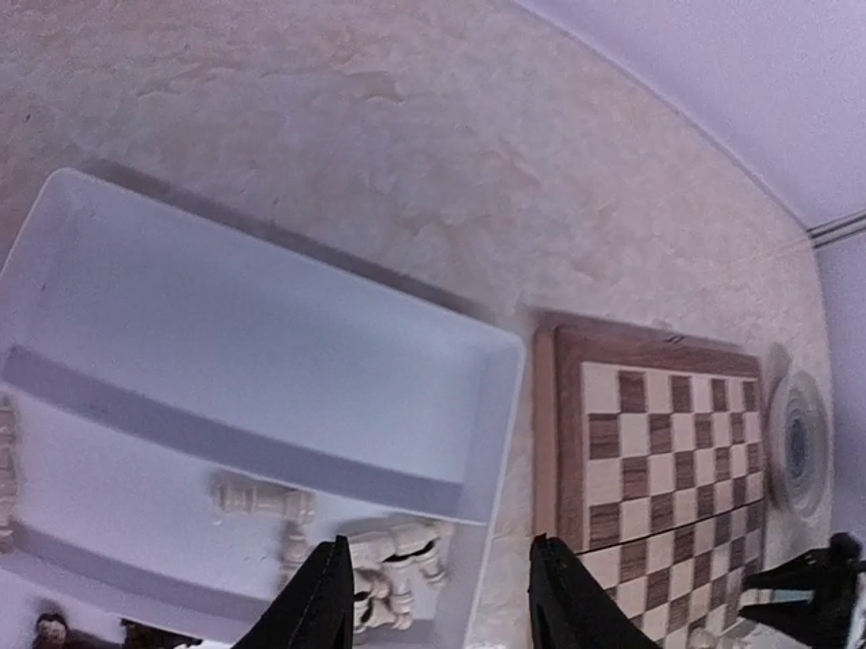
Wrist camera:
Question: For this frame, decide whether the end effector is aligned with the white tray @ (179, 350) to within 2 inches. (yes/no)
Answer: No

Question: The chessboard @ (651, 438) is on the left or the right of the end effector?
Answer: Hmm, right.

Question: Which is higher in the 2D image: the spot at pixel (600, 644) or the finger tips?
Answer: In the 2D image, the finger tips appear higher than the spot at pixel (600, 644).

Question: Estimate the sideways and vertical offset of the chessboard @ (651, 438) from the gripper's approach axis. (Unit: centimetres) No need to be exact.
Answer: It's 15 centimetres right and 12 centimetres down.

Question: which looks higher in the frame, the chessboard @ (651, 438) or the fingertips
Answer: The chessboard @ (651, 438) is higher in the frame.

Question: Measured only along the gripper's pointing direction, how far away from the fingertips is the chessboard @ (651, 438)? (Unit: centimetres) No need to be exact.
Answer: About 18 centimetres, forward only.

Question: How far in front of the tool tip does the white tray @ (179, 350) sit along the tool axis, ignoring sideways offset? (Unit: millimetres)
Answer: 124 millimetres forward.

